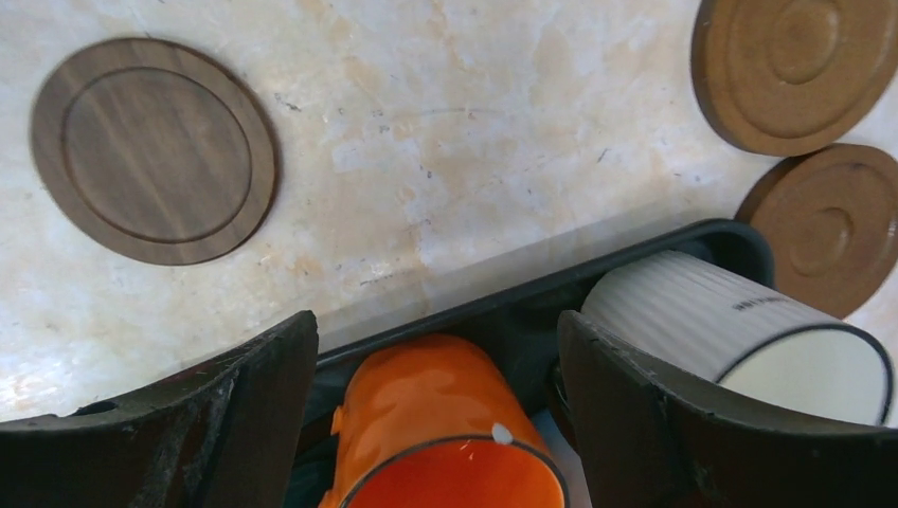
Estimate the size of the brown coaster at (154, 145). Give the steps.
True size ≈ 8.9 cm
Opposite edges: (78, 226), (231, 74)
Apparent size = √((231 − 78)² + (226 − 74)²) = 216 px
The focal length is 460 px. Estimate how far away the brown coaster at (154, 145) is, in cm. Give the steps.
Depth = focal length × true size ÷ apparent size = 460 × 8.9 ÷ 216 = 19.0 cm
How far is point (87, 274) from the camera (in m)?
0.197
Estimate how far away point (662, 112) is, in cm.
22.1
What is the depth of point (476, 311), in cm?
21.5
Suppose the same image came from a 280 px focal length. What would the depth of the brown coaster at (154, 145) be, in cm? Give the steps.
Depth = focal length × true size ÷ apparent size = 280 × 8.9 ÷ 216 = 11.5 cm
